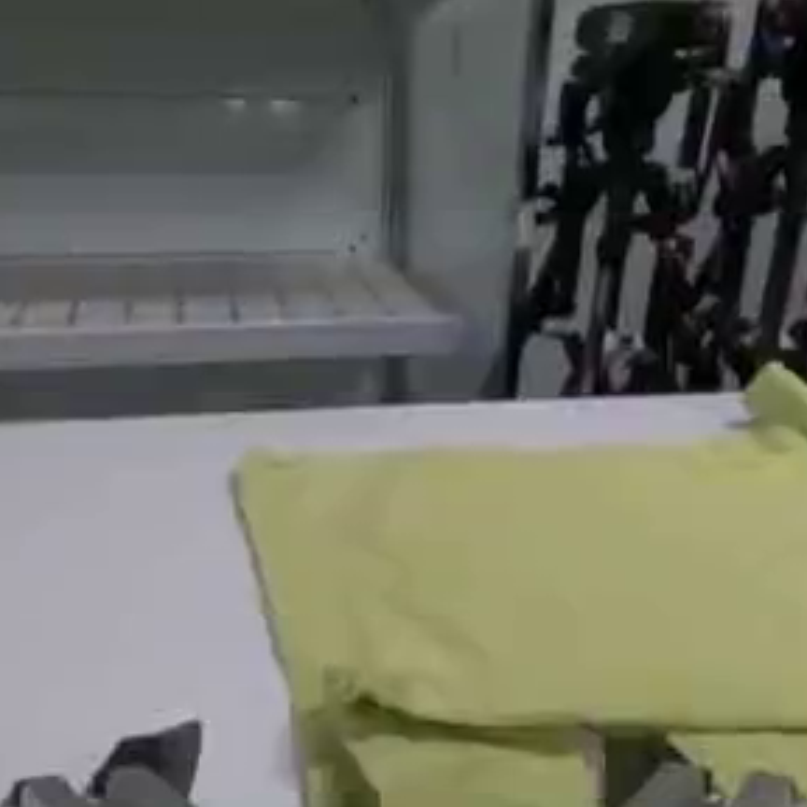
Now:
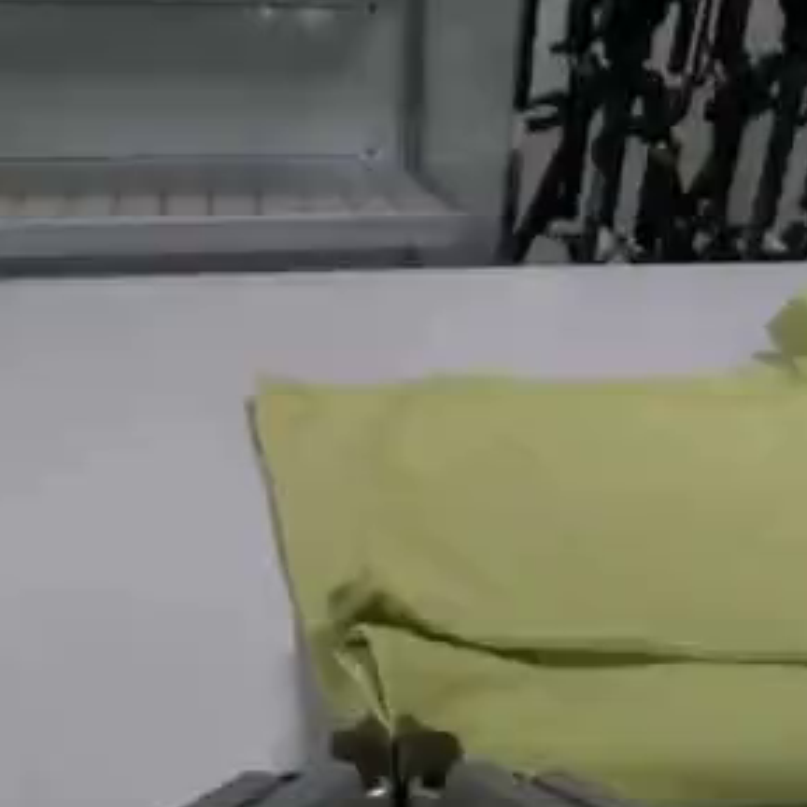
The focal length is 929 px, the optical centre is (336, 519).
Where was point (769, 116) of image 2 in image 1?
[776, 210]
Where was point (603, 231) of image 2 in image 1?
[608, 332]
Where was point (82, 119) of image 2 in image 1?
[42, 216]
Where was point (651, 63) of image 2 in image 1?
[653, 156]
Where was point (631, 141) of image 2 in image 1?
[637, 238]
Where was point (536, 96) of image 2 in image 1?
[540, 188]
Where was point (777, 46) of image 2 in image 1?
[782, 138]
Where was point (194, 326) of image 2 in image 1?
[159, 492]
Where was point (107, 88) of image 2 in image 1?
[69, 183]
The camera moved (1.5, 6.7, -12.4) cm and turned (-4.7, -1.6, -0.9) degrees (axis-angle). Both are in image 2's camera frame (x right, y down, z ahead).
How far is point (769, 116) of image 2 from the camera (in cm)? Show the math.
In image 1: (776, 210)
Lens distortion: small
With the camera's turn undone = (776, 210) rotated by (4.7, 1.6, 0.9) degrees = (828, 125)
Parallax in x = 828 - 769 = 59 px
Pixels from centre = 828 - 336 = 492 px
Depth = (focal length · move right - pixels from centre · move ahead) / parallax = (929 · 1.5 - 492 · (-12.4)) / 59 = (1393.5 - (-6100.8)) / 59 = 7494.3 / 59 = 127.0 cm
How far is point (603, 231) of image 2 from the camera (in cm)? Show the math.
In image 1: (608, 332)
Lens distortion: small
With the camera's turn undone = (608, 332) rotated by (4.7, 1.6, 0.9) degrees = (646, 254)
Parallax in x = 646 - 603 = 43 px
Pixels from centre = 646 - 336 = 310 px
Depth = (focal length · move right - pixels from centre · move ahead) / parallax = (929 · 1.5 - 310 · (-12.4)) / 43 = (1393.5 - (-3844)) / 43 = 5237.5 / 43 = 121.8 cm
